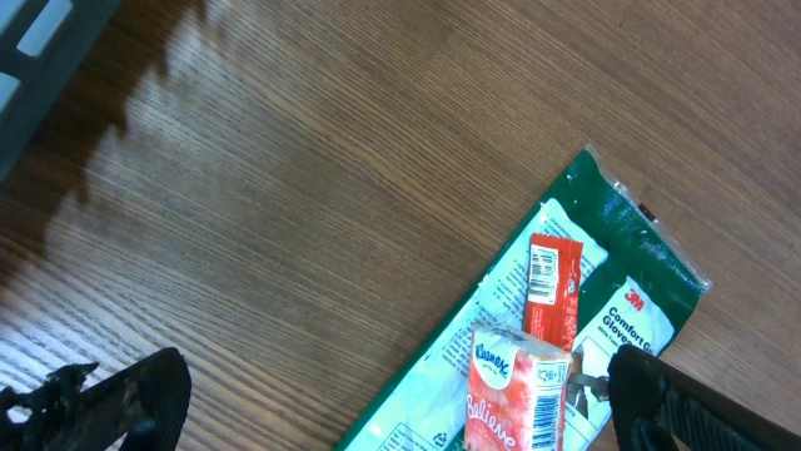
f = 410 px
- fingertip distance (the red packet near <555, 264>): 16.6 centimetres
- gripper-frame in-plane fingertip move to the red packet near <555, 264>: right by 8.9 centimetres and down by 5.1 centimetres
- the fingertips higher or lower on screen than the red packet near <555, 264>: lower
